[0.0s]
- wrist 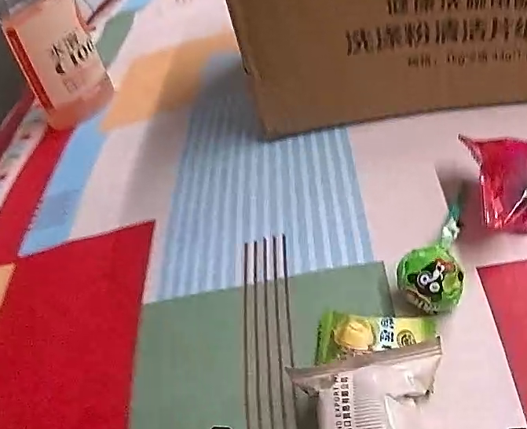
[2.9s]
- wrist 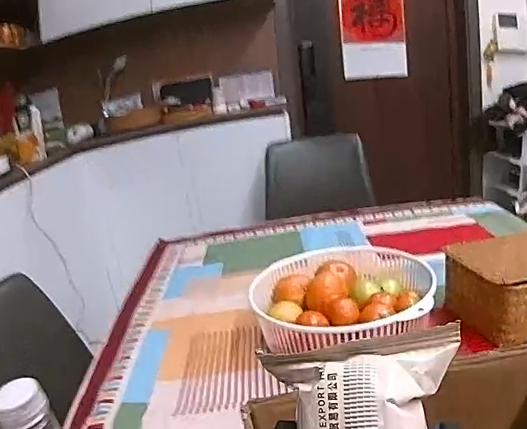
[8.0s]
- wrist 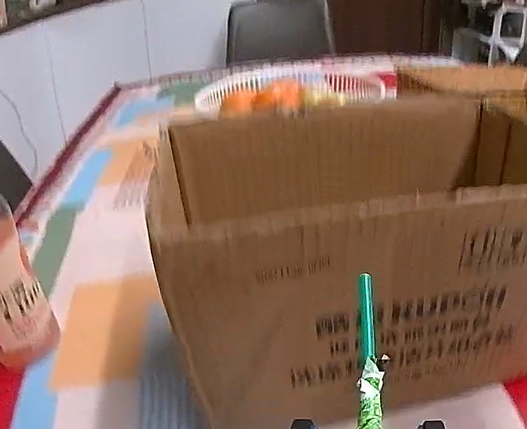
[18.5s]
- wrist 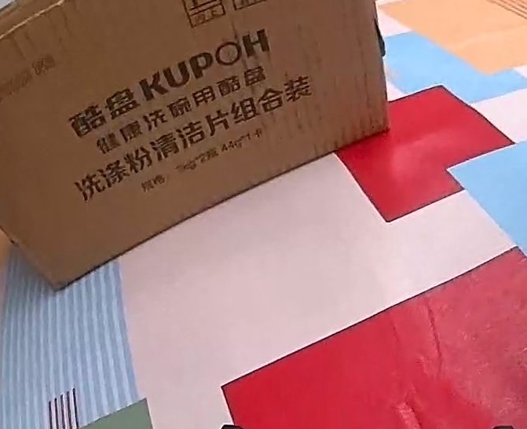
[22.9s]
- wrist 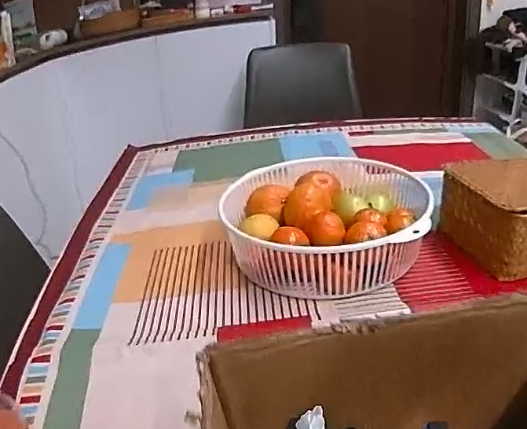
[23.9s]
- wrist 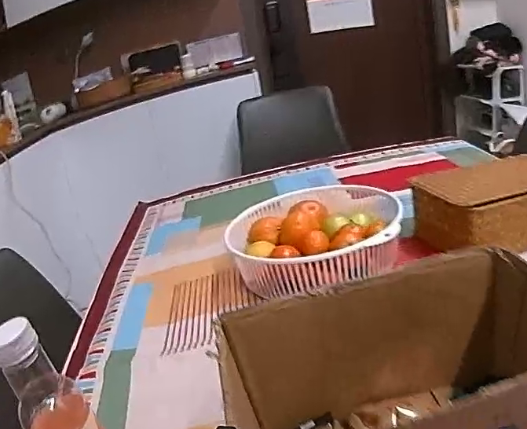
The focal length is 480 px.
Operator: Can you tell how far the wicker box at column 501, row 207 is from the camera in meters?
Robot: 0.582 m
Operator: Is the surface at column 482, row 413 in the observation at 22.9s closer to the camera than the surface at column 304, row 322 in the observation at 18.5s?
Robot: no
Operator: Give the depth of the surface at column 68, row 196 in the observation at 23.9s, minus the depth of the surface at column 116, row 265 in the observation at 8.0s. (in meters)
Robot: 1.503 m
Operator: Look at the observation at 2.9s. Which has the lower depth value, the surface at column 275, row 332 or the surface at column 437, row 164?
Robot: the surface at column 275, row 332
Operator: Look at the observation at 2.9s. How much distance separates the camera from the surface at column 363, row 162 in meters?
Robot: 1.769 m
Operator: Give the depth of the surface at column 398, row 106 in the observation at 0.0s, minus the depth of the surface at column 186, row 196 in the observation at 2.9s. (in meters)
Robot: -1.776 m
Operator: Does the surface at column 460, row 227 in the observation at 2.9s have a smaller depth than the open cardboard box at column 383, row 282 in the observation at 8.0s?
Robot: no
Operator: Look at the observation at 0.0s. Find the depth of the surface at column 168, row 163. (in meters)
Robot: 0.290 m
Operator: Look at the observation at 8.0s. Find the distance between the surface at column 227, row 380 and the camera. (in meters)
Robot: 0.233 m
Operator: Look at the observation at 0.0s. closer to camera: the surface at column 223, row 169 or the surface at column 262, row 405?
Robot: the surface at column 262, row 405
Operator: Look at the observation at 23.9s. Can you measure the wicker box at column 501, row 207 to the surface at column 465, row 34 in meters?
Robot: 2.002 m
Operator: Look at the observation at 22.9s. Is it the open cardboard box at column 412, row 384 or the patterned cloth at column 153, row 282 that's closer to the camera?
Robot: the open cardboard box
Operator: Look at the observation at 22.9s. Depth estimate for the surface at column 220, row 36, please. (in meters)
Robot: 1.797 m
